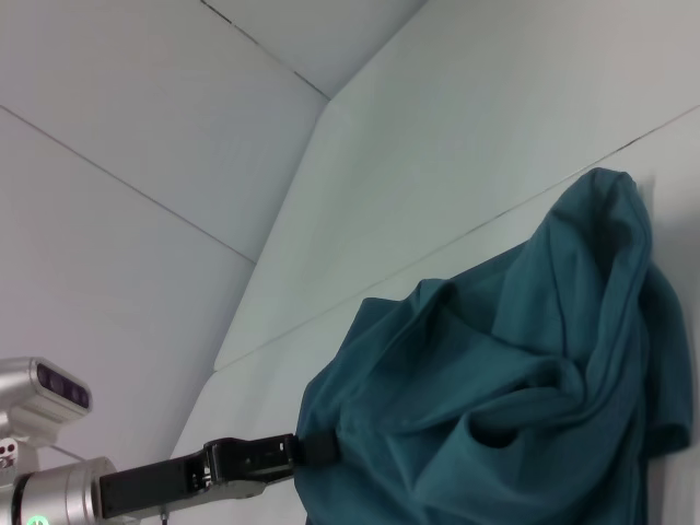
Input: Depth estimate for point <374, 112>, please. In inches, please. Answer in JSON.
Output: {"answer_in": 38.0}
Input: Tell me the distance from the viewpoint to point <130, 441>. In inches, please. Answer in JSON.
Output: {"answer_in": 35.5}
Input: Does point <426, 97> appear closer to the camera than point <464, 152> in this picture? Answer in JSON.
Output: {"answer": false}
